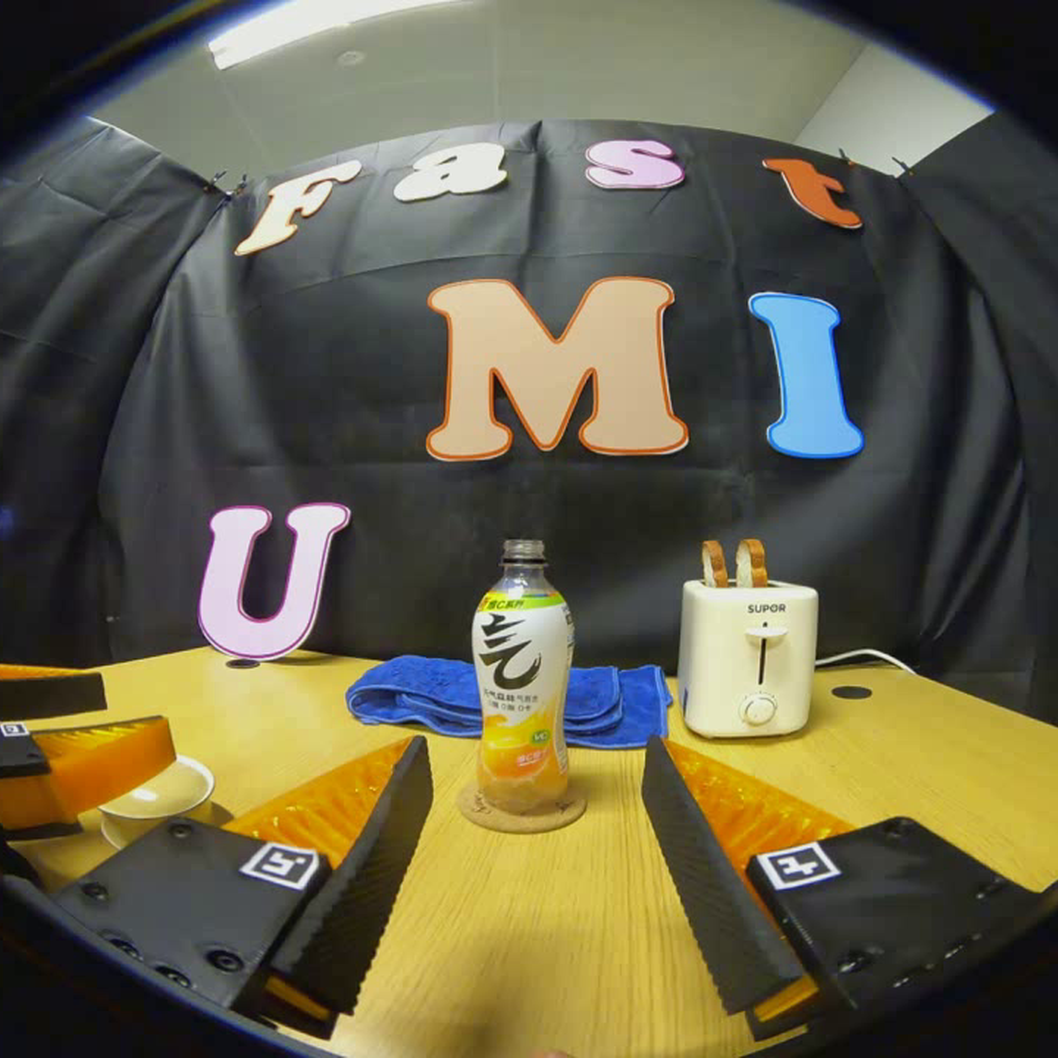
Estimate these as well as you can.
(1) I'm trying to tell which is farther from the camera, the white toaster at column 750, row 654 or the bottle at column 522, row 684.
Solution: the white toaster
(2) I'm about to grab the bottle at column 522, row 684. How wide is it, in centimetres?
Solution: approx. 5.7 centimeters
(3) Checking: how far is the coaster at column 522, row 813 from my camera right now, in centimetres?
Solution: approx. 28.2 centimeters
